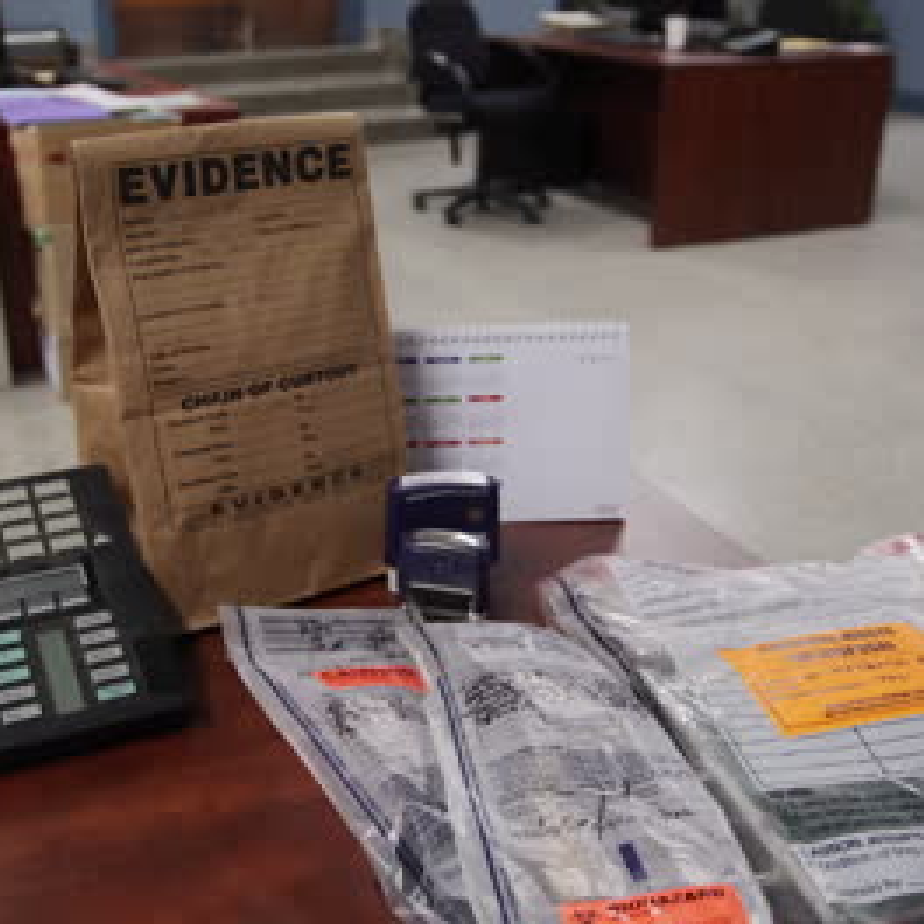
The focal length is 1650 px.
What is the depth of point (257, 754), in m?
1.443
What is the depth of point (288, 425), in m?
1.558
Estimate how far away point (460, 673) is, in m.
1.423
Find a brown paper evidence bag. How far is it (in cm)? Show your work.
Pixel: (239, 355)
Edges: (211, 127), (267, 603)
Span in pixels = √((267 - 211)² + (603 - 127)²) = 479 px
True span ≈ 44.6 cm
Depth = focal length × true span / span in pixels = 1650 × 44.6 / 479 = 153.6 cm
